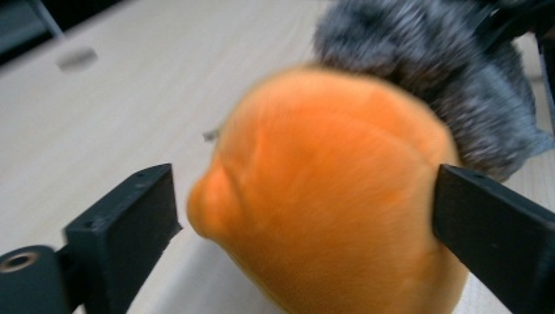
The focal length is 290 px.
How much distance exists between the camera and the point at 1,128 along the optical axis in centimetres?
29.3

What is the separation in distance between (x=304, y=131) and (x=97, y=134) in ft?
0.83

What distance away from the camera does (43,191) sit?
9.08 inches

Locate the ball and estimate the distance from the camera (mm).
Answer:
[327, 196], 94 mm

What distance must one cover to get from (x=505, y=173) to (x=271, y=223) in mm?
91

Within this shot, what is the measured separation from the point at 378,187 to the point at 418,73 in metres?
0.05

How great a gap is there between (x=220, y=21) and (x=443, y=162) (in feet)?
1.30

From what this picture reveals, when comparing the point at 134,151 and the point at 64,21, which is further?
the point at 64,21

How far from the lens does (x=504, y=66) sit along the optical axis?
129 millimetres

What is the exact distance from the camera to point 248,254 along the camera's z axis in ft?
0.30

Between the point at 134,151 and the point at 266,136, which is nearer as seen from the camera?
the point at 266,136

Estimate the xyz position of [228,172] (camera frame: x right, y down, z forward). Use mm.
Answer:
(-16, 5, 94)

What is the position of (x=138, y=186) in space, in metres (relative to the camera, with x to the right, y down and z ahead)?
(-0.038, 0.008, 0.077)

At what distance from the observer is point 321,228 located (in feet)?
0.30

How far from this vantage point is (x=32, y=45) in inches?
65.21

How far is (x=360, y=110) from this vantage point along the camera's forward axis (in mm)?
99

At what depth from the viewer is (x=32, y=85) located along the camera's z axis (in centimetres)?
34.6

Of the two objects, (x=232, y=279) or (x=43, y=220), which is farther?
(x=43, y=220)
